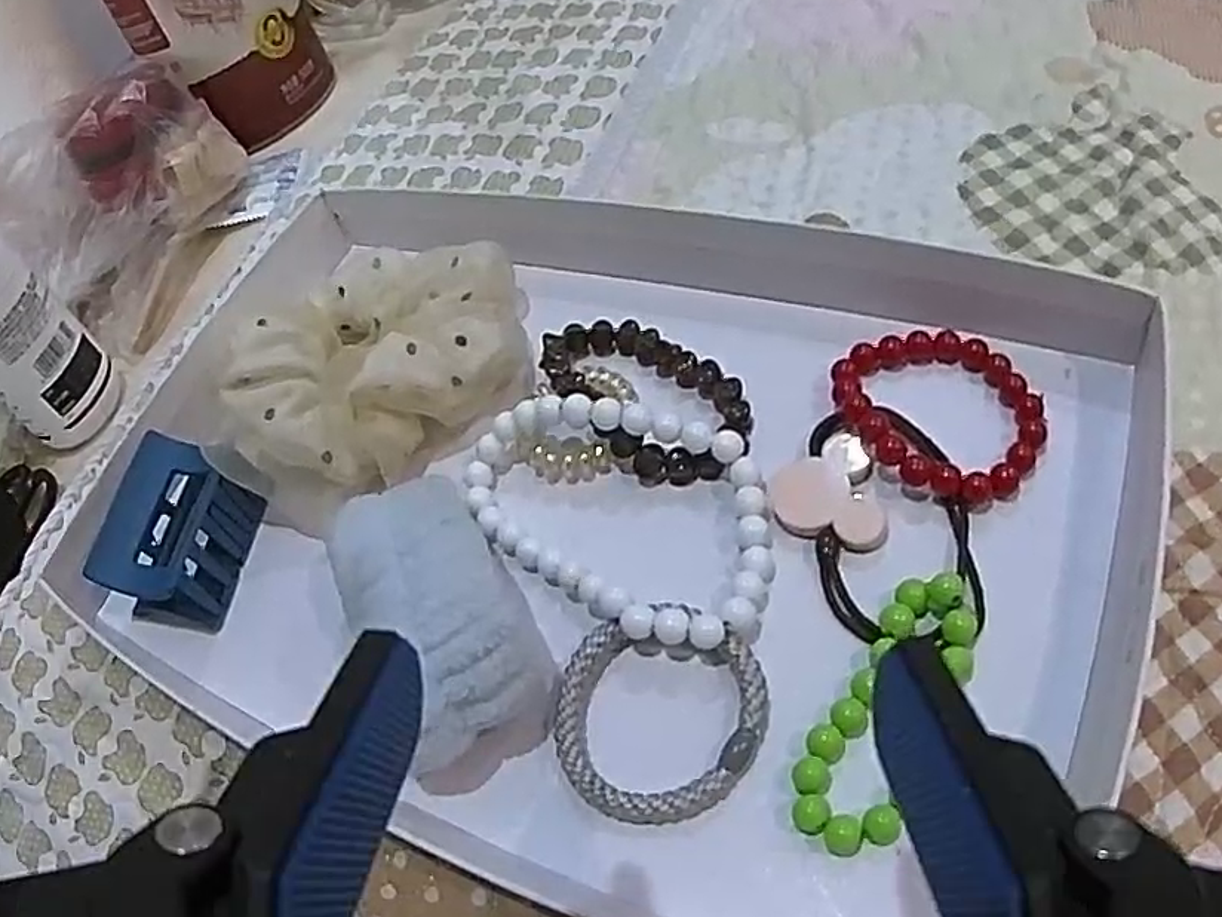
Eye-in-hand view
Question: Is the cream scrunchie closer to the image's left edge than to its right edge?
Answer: yes

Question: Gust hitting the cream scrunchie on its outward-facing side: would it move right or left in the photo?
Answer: right

